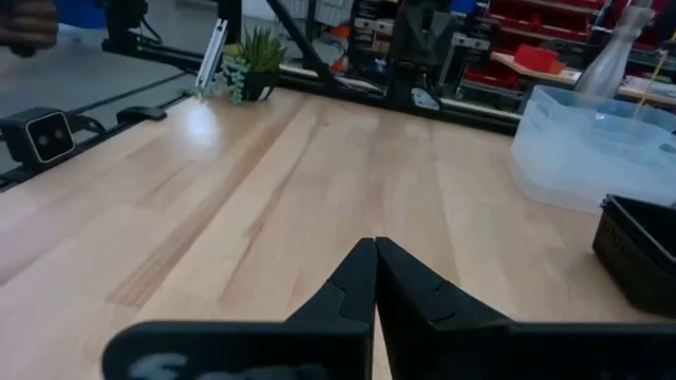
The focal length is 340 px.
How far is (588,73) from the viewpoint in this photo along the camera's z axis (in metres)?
0.53

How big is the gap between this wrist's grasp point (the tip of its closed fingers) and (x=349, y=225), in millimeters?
238

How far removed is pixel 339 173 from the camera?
435 millimetres

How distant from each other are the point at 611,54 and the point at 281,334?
0.67 meters

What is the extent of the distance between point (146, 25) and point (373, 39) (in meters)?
0.58

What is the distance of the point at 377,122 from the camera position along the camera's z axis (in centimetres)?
62.4

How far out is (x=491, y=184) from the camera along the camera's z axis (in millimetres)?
485

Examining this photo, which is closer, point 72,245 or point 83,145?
point 72,245

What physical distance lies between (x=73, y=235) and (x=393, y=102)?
57.5 cm

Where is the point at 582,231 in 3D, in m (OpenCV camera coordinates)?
(0.296, 0.047, 0.415)

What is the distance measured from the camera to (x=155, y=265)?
26.2cm

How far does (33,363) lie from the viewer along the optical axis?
0.623 feet

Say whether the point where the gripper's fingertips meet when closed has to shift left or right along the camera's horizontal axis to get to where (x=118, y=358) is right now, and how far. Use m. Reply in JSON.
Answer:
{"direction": "left", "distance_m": 0.034}

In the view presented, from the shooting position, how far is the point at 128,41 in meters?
0.72

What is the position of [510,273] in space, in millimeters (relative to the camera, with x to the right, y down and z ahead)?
(163, 77, 325)

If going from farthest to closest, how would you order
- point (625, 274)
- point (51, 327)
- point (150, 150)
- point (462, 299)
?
point (150, 150), point (625, 274), point (51, 327), point (462, 299)

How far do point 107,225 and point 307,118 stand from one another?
0.36m

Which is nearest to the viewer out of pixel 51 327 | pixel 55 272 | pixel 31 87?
pixel 51 327

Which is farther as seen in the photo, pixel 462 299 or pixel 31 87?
pixel 31 87

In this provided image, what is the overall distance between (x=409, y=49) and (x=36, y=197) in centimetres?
40.5

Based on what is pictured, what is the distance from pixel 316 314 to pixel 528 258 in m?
0.35

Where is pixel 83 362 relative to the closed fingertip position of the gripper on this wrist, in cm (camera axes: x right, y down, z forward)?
(-15.6, 7.8, 8.5)

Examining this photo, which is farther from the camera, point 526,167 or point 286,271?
point 526,167

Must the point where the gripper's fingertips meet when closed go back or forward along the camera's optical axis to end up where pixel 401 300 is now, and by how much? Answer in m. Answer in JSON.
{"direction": "back", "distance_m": 0.036}

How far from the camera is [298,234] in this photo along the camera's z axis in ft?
1.05

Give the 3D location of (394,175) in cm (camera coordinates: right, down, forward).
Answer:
(7.3, -2.3, 45.7)

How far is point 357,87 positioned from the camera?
71.4 centimetres
